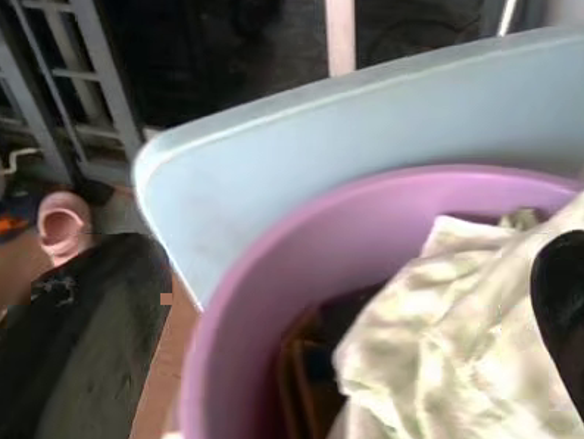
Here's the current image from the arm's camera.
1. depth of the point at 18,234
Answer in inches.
roughly 47.6 in
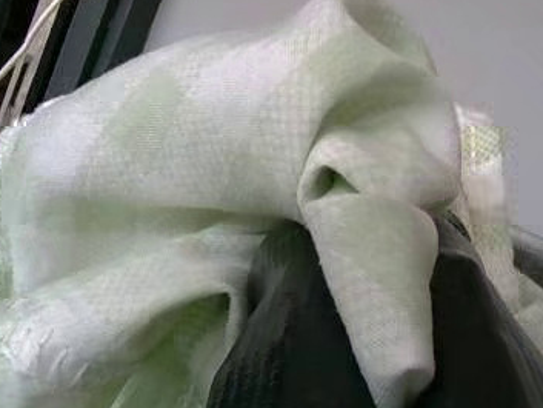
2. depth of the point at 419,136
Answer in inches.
roughly 3.2 in
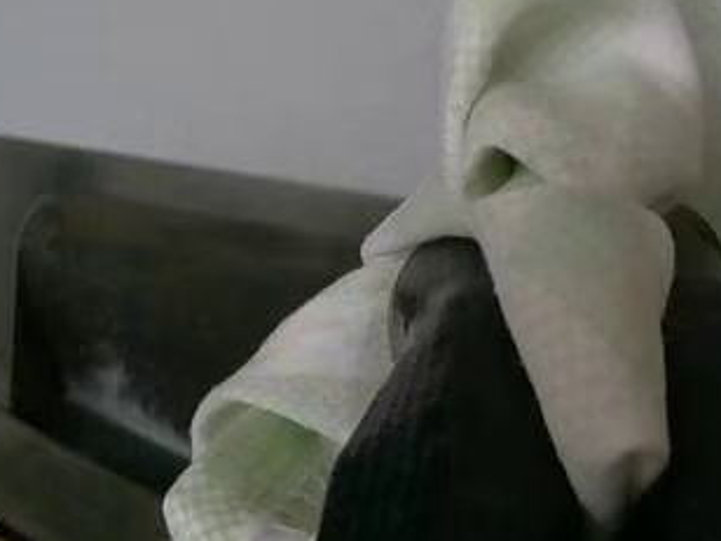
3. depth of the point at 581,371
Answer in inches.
roughly 2.3 in
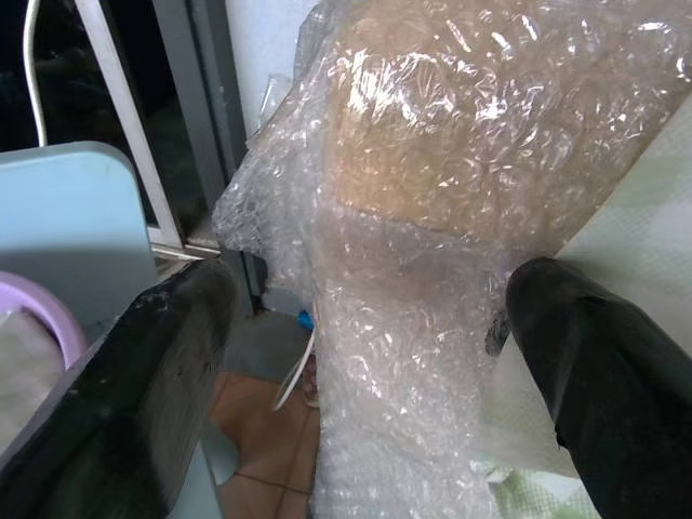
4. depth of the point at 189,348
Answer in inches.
roughly 2.9 in
